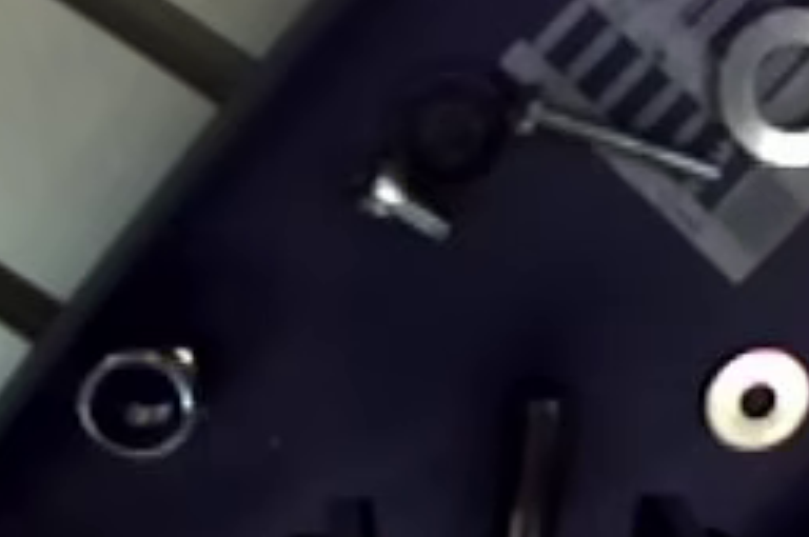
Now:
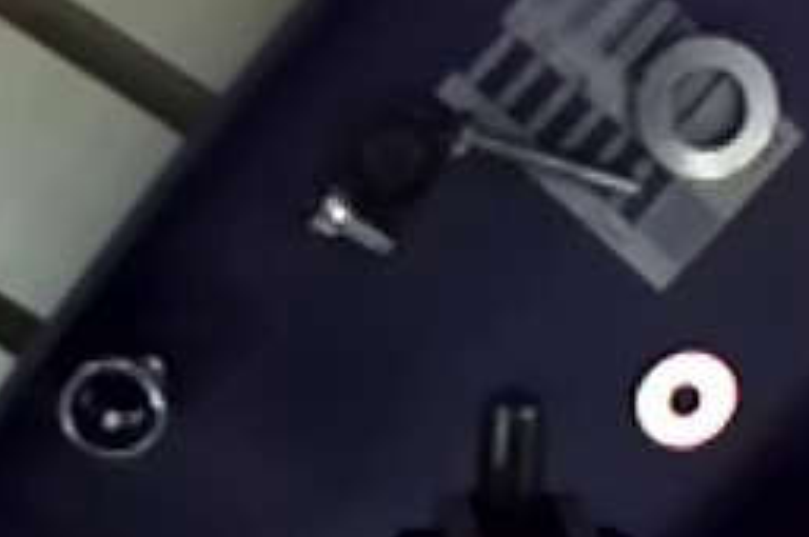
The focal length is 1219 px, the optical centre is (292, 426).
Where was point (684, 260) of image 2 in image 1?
[763, 251]
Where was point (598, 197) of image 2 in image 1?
[673, 180]
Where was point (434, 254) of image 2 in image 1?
[493, 239]
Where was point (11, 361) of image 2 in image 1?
[26, 346]
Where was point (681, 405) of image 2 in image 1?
[752, 407]
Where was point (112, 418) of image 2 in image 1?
[136, 414]
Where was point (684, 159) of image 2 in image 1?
[767, 142]
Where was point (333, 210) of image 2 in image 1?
[384, 188]
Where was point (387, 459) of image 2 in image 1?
[435, 460]
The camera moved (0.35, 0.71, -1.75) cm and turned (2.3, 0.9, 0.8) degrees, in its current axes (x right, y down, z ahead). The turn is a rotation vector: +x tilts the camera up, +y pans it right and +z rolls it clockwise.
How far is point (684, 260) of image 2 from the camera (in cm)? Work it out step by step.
Match in image 1: (763, 251)
Lens distortion: too large to triangulate
Estimated depth ≈ 19.2 cm
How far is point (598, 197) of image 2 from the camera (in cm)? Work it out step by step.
Match in image 1: (673, 180)
Lens distortion: too large to triangulate
Estimated depth ≈ 18.7 cm
